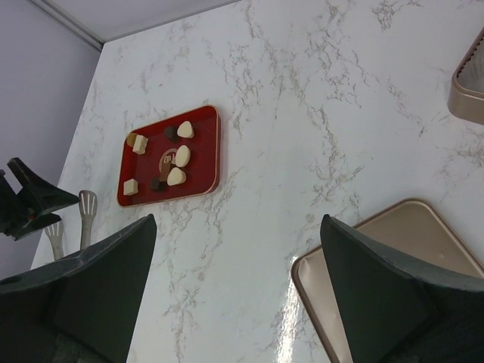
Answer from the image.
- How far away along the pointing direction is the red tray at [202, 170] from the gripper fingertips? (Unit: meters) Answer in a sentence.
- Projected onto the approach axis, the distance from the fingertips to the red tray comes to 0.271 m.
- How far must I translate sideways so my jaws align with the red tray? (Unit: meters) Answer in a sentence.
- Lining my fingers up with the red tray takes a sideways move of 0.063 m to the left.
